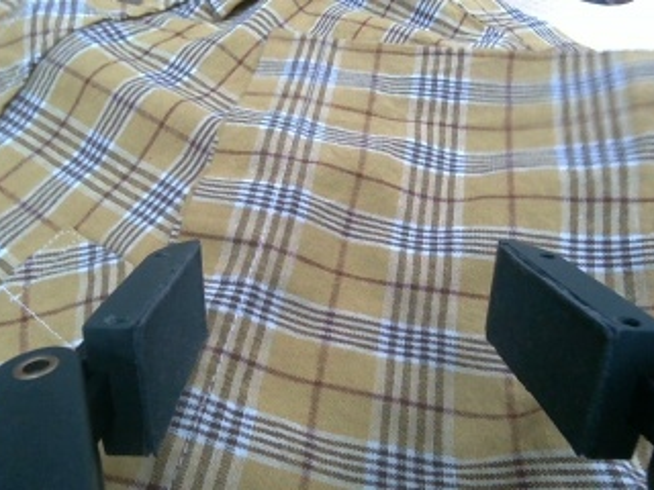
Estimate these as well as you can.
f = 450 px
(1) Depth to pixel 97,29, please.
(A) 17 cm
(B) 9 cm
(C) 32 cm
Solution: A
(2) Give the depth of pixel 328,270 relative to the camera.
(A) 21 cm
(B) 12 cm
(C) 35 cm
Solution: B
(3) How far does pixel 419,170 sit from pixel 567,327?
(A) 27 cm
(B) 15 cm
(C) 8 cm
Solution: C
(4) Estimate the camera's range to pixel 419,170.
(A) 15 cm
(B) 29 cm
Solution: A
(5) depth of pixel 440,360
(A) 1 cm
(B) 2 cm
(C) 12 cm
(D) 5 cm
Solution: C
(6) Which has the larger distance to the camera, pixel 260,107 or pixel 39,317?
(A) pixel 260,107
(B) pixel 39,317
Solution: A
